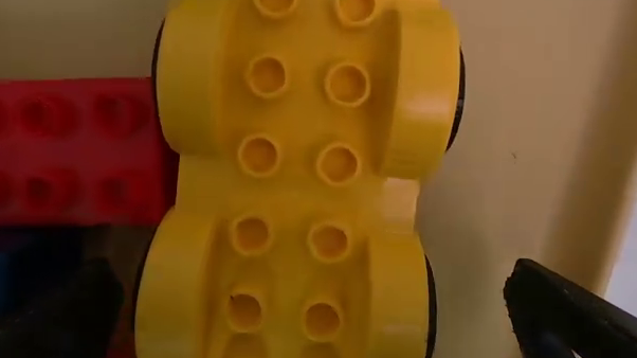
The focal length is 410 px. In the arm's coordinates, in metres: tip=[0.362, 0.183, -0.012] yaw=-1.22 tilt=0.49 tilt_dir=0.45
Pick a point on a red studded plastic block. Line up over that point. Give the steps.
Red studded plastic block: at (56, 153)
Going straight down, the gripper lands at: (309, 282)
Gap right in the image ~ -0.053 m
Gap up in the image ~ 0.030 m
Image right, in the arm's axes = (cos(yaw), sin(yaw)) = (cos(-1.22), sin(-1.22)) = (0.344, -0.939)
Image up, in the arm's axes = (-sin(yaw), cos(yaw)) = (0.939, 0.344)
Move = gap right * image right + gap up * image up = -0.053 * (0.344, -0.939) + 0.030 * (0.939, 0.344) = (0.010, 0.060) m
Target = tip + move = (0.362, 0.183) + (0.010, 0.060) = (0.372, 0.243) m
Length of the move = sqrt(0.010**2 + 0.060**2) = 0.061 m
Lined up already (within 0.02 m)? 0.061 >= 0.02, so no
